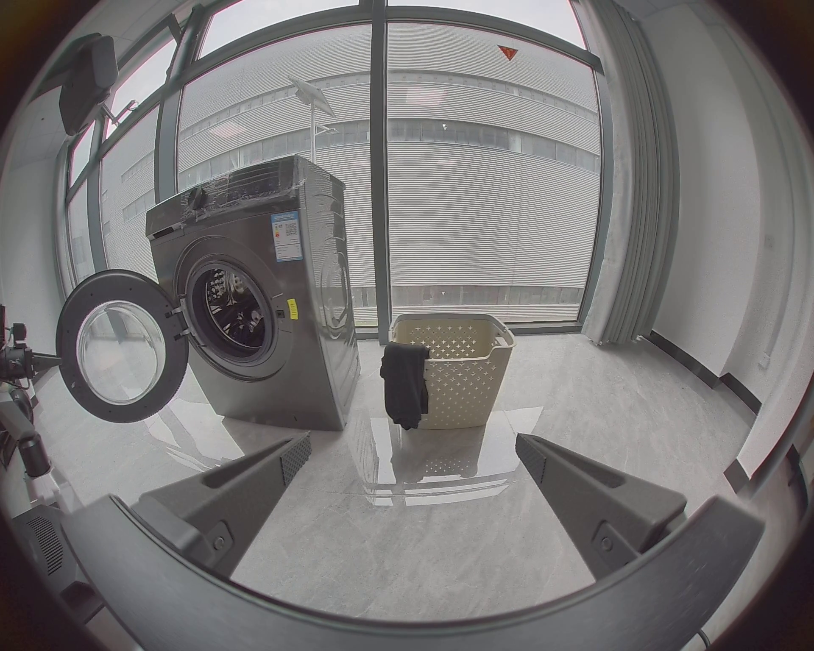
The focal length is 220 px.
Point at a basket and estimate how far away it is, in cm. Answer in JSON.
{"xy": [470, 346], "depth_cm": 85.0}
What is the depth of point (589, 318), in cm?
125.4
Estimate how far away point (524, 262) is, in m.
1.259
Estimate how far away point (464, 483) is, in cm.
54.9
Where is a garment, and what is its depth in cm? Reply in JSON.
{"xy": [402, 363], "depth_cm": 57.2}
